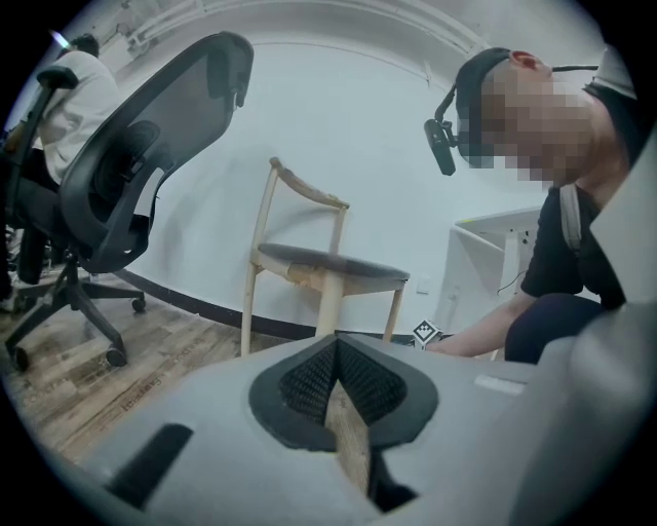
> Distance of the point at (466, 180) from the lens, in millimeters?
Around 800 mm
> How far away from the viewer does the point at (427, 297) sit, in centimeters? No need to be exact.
Around 78 cm
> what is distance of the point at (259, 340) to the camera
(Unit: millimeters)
Around 604 mm
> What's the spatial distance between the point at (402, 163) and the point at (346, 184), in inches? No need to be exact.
Around 15 in
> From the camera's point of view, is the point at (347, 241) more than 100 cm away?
No
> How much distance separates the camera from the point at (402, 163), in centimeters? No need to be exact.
Around 73 cm
